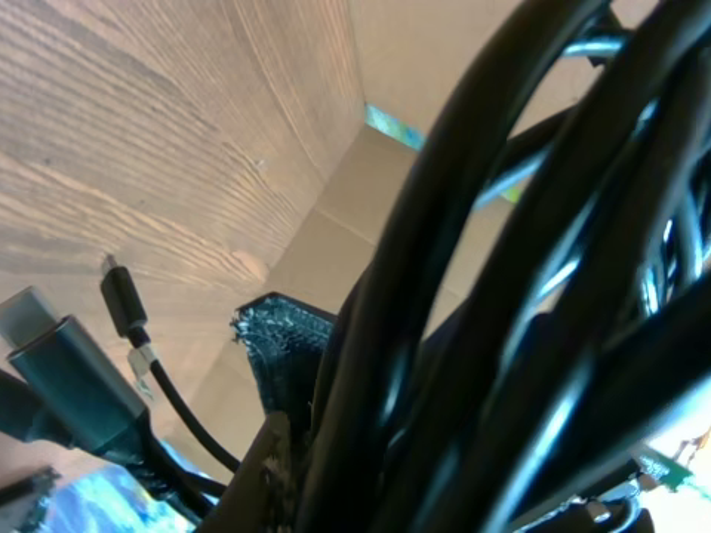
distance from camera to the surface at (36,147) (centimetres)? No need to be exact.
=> The depth is 33 cm.
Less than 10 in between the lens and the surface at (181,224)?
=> No
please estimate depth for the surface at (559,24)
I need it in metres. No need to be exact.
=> Its depth is about 0.06 m.
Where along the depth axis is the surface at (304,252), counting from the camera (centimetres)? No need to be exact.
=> That's 103 cm.
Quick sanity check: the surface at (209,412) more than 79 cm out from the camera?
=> Yes
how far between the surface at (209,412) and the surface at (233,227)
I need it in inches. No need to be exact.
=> They're about 19 in apart.
